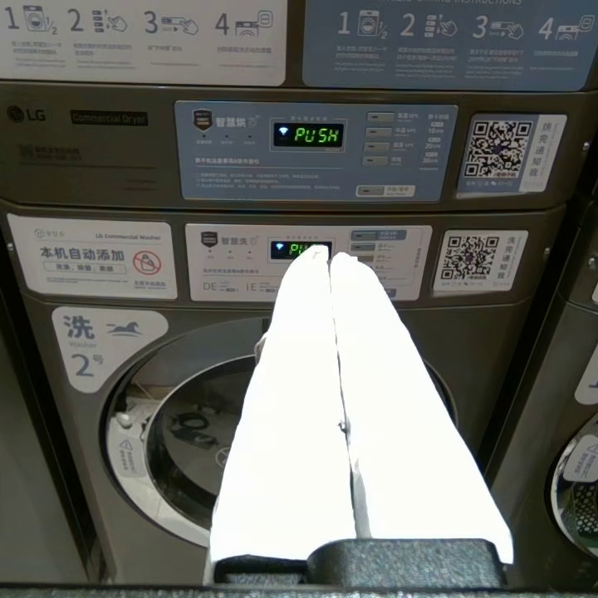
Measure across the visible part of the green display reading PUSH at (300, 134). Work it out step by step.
Real size ≈ 7.1 cm
Edges: (273, 134), (343, 135)
Size in the image = √((343 − 273)² + (135 − 134)²) = 70 px
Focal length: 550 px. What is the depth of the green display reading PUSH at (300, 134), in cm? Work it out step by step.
Depth = focal length × real size / size in the image = 550 × 7.1 / 70 = 55.8 cm
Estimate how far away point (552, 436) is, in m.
0.82
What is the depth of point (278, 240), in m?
0.62
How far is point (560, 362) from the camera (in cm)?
75.0
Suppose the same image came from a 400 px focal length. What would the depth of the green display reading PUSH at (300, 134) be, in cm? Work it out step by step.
Depth = focal length × real size / size in the image = 400 × 7.1 / 70 = 40.6 cm
